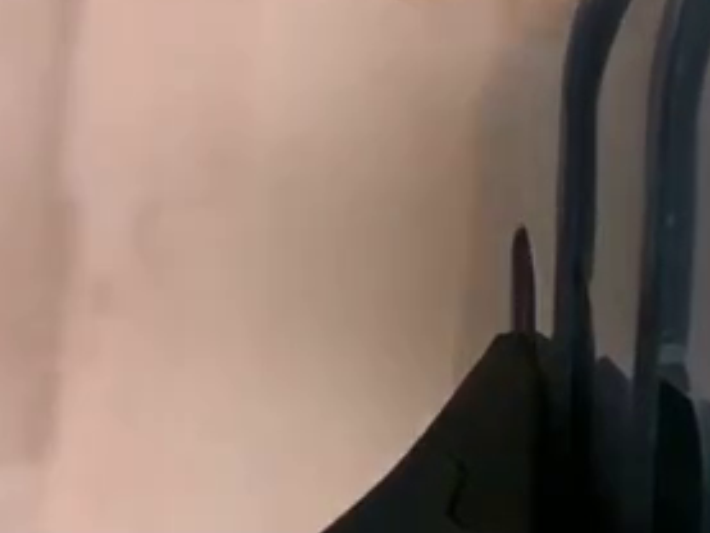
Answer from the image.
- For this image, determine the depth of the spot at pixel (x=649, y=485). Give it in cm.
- Maybe 6.5 cm.
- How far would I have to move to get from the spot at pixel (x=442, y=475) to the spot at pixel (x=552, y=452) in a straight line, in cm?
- It's about 2.2 cm.
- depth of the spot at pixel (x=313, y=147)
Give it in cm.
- About 24.1 cm.
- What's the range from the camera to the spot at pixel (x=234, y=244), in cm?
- Maybe 24.1 cm.
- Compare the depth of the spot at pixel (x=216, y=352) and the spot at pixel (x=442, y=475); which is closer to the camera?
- The closer one is the spot at pixel (x=442, y=475).
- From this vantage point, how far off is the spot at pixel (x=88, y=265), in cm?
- 23.6 cm or so.
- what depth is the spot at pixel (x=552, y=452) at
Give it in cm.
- I'd estimate 8.5 cm.
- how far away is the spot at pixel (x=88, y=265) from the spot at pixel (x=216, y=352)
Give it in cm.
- Looks like 4.2 cm.
